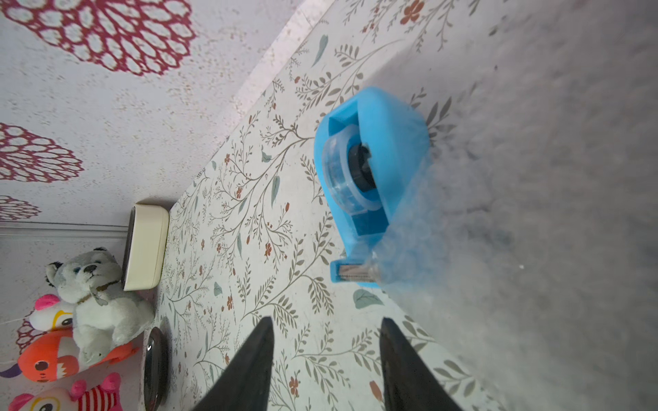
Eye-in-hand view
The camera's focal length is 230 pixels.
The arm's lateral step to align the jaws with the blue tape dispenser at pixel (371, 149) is 2 cm to the right.
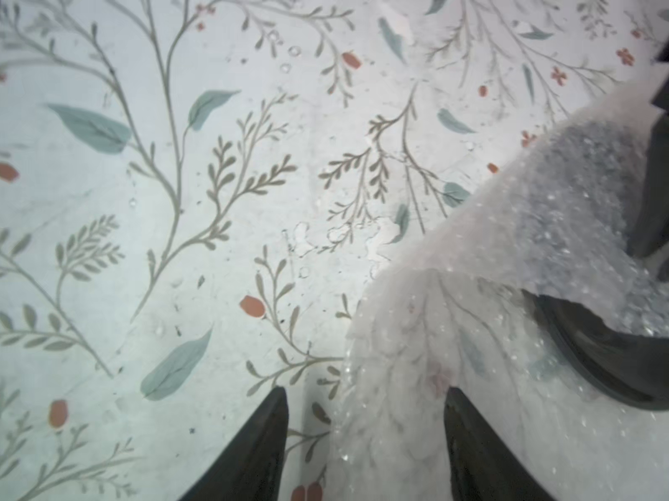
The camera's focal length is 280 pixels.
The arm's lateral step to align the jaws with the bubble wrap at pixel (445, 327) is 4 cm to the right.
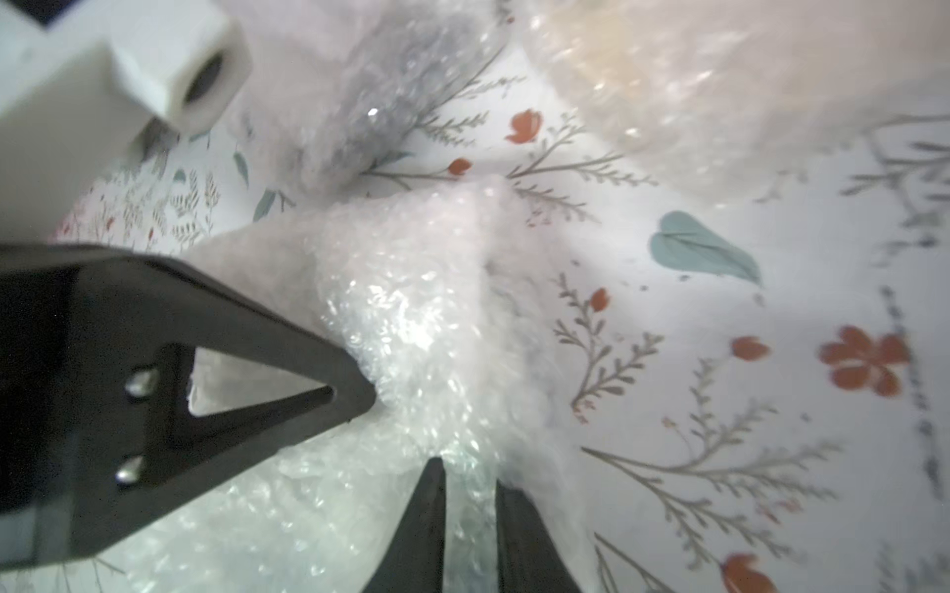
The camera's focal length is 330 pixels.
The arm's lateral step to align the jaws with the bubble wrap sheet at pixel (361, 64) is 5 cm to the left.
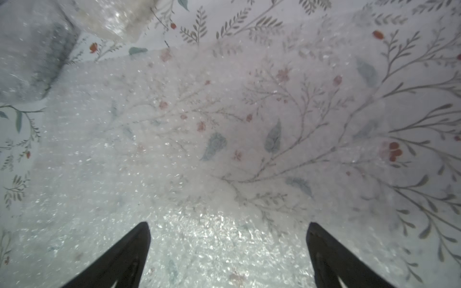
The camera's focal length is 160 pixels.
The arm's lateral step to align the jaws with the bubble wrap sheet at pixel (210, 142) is 2 cm to the left.
